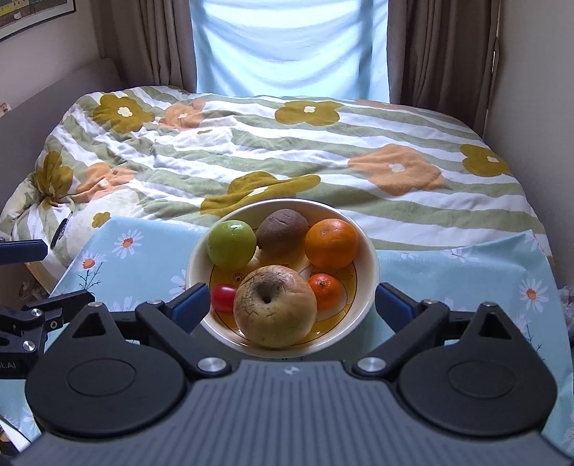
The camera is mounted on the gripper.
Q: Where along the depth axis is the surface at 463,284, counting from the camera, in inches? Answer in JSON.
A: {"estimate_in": 10.6}
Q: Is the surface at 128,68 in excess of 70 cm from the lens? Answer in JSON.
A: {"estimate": true}
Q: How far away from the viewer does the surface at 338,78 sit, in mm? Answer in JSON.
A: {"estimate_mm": 1277}
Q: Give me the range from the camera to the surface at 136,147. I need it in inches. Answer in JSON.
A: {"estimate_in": 36.4}
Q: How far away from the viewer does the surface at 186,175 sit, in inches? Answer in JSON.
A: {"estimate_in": 31.0}
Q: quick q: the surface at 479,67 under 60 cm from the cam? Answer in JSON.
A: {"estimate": false}
